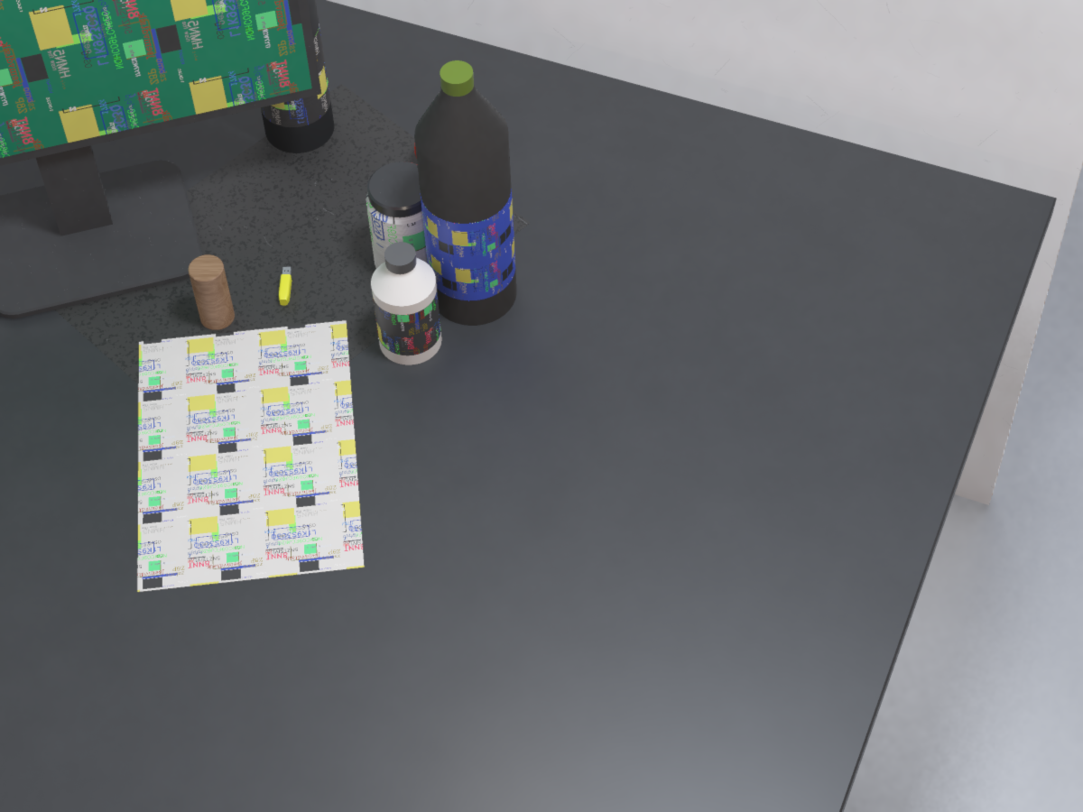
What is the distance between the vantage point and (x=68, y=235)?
2142mm

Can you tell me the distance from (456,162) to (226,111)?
0.306 m

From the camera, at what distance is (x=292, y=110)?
7.106 feet

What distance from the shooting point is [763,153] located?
7.223ft

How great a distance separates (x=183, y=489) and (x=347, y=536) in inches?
6.71

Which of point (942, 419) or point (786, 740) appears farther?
point (942, 419)

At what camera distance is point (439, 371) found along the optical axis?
2.037 m

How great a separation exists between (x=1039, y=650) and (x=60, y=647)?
4.504ft

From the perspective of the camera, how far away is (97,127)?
2.025 m

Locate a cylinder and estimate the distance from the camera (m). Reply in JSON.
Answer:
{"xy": [211, 291], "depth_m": 2.026}

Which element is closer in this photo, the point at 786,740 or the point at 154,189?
the point at 786,740

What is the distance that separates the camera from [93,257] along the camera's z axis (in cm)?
212.3

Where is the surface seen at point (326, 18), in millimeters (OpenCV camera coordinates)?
(-247, -445, 2344)

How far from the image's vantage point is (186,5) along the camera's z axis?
1.938m

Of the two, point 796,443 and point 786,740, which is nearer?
point 786,740

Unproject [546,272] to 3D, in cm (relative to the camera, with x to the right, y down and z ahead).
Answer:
(0.5, -13.8, 211.0)

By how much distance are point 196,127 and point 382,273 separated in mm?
399

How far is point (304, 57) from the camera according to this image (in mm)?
2031
